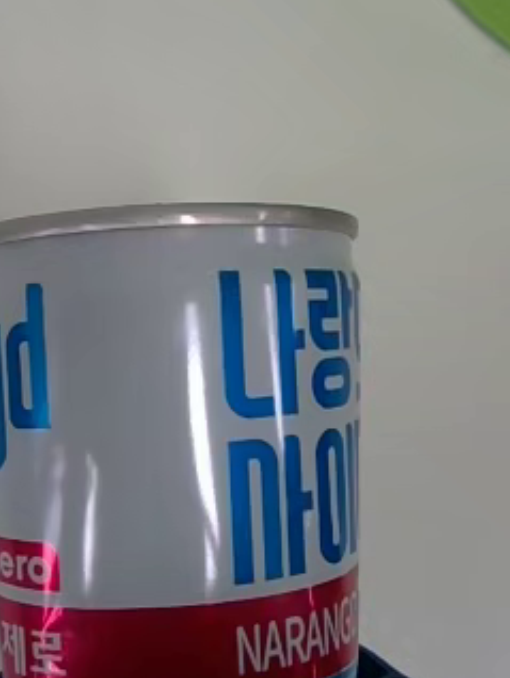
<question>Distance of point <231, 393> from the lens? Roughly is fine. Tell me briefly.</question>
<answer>Depth: 89 mm.</answer>
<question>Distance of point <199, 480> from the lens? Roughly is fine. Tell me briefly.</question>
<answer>Depth: 89 mm.</answer>
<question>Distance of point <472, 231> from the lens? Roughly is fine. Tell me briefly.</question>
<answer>Depth: 204 mm.</answer>
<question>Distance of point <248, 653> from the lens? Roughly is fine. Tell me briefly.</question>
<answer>Depth: 91 mm.</answer>
